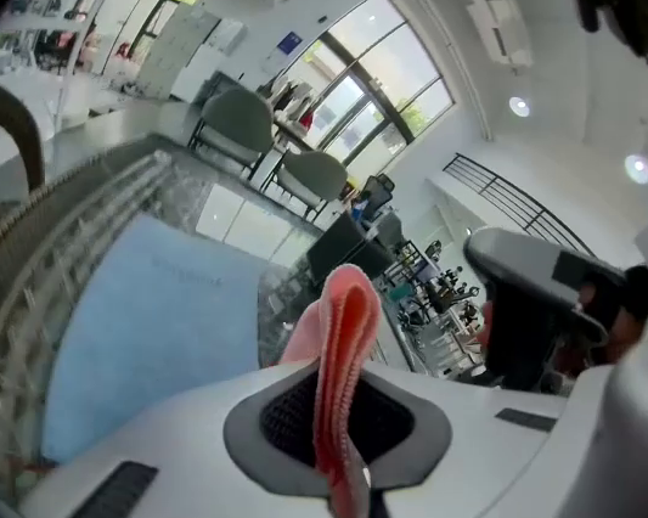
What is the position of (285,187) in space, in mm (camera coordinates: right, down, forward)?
(-285, -522, 1290)

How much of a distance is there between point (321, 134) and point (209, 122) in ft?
13.531

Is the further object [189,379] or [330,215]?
[330,215]

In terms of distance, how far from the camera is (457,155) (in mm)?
4570

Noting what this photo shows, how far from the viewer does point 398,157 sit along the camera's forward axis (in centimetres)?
454.0

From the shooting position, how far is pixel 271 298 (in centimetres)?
24.5

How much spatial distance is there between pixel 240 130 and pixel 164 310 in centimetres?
108.8

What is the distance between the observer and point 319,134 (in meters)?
4.104

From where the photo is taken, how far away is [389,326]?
41.1cm

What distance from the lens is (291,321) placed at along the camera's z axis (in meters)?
0.240

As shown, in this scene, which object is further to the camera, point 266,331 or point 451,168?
point 451,168

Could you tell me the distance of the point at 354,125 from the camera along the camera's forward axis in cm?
410.7

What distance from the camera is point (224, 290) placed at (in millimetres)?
172

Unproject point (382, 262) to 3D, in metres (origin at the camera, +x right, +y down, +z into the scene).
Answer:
(0.097, 0.005, 0.297)

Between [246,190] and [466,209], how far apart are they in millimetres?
5543

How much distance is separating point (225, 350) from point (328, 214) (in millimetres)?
3360

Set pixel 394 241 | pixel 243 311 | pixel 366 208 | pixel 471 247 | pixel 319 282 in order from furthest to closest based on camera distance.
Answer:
1. pixel 366 208
2. pixel 394 241
3. pixel 319 282
4. pixel 243 311
5. pixel 471 247
